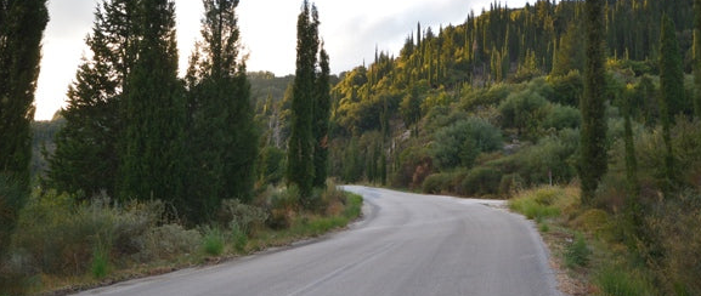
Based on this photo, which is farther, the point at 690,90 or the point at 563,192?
the point at 690,90

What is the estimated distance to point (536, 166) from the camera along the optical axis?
40497 mm

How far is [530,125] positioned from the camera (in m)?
57.6

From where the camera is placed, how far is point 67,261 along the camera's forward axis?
9930 millimetres

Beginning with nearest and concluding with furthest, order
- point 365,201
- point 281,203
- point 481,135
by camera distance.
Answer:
point 281,203 < point 365,201 < point 481,135

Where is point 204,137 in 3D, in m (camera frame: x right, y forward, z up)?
(-5.11, 18.65, 0.34)

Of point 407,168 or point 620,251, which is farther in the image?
point 407,168

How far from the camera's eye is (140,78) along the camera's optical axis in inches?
630

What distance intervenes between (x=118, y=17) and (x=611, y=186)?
19676 millimetres

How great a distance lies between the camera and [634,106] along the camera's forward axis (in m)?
52.3

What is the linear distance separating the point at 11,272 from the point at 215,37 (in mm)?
13685

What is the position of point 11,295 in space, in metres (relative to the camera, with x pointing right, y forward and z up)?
(-4.94, 7.64, -2.16)

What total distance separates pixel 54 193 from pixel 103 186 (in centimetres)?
634

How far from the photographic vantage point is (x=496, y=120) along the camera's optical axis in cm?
6380

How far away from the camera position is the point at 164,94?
1629 cm

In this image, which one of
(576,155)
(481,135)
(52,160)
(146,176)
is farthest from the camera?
(481,135)

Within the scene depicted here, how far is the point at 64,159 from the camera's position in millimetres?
19176

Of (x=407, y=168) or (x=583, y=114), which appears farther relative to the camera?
(x=407, y=168)

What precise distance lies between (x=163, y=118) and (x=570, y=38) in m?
71.9

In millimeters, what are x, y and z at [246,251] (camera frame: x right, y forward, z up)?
(-2729, 13766, -2724)

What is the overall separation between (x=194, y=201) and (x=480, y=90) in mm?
68145

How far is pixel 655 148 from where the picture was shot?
806 inches

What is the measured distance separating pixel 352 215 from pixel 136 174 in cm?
1380
